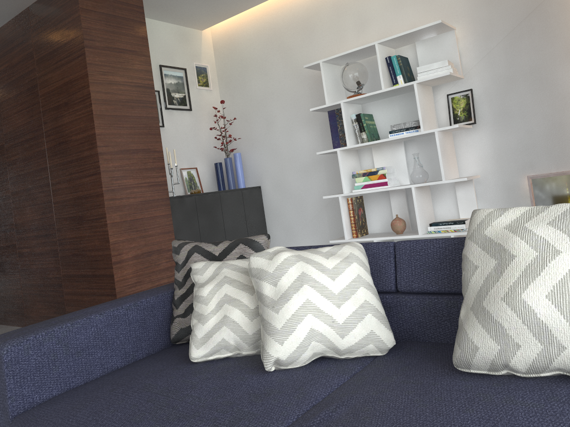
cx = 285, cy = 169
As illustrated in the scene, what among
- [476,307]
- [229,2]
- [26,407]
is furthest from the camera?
[229,2]

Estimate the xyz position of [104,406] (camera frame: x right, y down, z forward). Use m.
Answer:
(-0.49, 0.64, 1.33)

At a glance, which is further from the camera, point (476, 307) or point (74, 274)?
point (74, 274)

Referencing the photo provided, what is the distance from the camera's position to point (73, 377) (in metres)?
1.59

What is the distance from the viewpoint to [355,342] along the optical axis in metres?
1.42

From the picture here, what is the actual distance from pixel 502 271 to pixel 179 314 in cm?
117

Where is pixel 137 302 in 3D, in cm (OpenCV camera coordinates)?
(-55, 49, 182)

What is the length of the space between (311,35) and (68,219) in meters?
2.49

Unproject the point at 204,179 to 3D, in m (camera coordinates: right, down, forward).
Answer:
(-0.77, 0.09, 4.69)

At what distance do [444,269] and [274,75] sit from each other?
131 inches

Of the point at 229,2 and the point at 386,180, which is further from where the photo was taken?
the point at 229,2

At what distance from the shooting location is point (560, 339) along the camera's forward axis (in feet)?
3.48

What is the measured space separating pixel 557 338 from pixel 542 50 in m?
2.67

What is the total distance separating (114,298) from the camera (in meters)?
3.34

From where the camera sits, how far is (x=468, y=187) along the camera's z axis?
352cm

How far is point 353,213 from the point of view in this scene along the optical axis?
3.87 metres

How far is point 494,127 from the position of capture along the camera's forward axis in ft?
11.2

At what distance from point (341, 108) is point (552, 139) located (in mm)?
1464

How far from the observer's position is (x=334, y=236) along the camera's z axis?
4.27 metres

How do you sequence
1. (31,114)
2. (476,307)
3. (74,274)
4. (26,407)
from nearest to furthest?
(476,307) → (26,407) → (74,274) → (31,114)

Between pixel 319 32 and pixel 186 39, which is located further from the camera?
pixel 186 39

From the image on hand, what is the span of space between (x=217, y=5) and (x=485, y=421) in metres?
4.05

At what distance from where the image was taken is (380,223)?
400 cm
